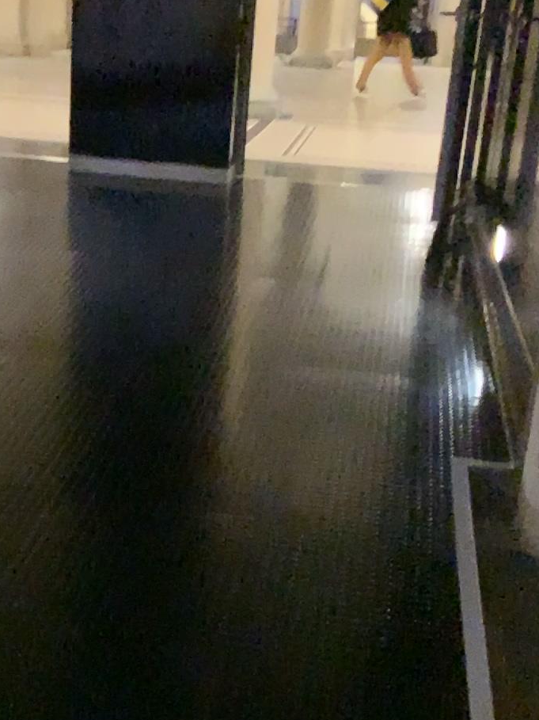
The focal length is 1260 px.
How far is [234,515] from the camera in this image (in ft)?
11.7

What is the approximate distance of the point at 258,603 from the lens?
310 centimetres

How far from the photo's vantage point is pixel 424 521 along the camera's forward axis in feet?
12.1

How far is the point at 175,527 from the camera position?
11.4 ft

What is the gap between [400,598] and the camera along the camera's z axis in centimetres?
322

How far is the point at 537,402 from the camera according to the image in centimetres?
377

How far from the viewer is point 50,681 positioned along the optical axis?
2.70 meters
